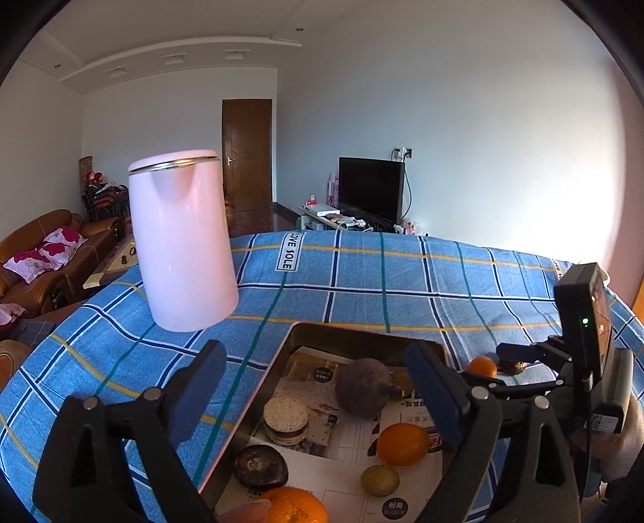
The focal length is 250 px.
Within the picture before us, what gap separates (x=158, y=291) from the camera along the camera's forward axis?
0.259 m

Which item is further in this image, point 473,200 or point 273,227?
point 273,227

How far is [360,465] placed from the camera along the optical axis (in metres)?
0.145

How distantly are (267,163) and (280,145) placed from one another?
452 millimetres

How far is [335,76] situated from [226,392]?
9.509ft

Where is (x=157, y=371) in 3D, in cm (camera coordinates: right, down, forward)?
(-17.0, 10.4, 21.2)

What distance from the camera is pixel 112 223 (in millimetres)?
2312

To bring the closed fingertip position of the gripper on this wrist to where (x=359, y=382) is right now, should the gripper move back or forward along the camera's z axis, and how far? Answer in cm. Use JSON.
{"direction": "forward", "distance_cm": 4.1}

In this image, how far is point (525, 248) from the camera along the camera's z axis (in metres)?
0.939

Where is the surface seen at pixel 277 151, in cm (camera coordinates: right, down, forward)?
(-68.1, -221.7, 399.2)

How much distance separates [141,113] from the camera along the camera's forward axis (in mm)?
2551

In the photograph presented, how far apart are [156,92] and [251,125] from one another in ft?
6.095

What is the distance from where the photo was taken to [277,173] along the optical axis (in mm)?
4097

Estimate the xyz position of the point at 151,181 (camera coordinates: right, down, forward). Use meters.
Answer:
(-0.170, -0.098, 0.201)

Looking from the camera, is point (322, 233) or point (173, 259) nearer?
point (173, 259)

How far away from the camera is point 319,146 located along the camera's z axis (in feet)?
8.718

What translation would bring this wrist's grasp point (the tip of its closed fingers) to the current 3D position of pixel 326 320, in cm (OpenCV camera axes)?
(1.4, 2.2, 18.1)

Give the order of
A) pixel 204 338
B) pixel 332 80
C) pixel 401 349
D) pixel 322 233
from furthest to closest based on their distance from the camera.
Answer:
pixel 332 80 > pixel 322 233 > pixel 204 338 > pixel 401 349

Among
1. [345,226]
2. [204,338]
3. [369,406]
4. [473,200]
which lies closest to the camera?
[369,406]

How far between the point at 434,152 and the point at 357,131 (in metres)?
0.918

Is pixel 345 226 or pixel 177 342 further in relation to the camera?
pixel 345 226

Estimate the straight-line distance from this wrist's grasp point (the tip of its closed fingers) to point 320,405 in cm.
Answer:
10.7

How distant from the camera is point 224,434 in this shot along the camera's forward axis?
0.163 m

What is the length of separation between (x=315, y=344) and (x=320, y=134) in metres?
2.905

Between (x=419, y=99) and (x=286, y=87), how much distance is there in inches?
112.84

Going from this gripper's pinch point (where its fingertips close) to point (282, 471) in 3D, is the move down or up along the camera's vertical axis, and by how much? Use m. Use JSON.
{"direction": "down", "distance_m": 0.098}

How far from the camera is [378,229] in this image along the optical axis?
1.688m
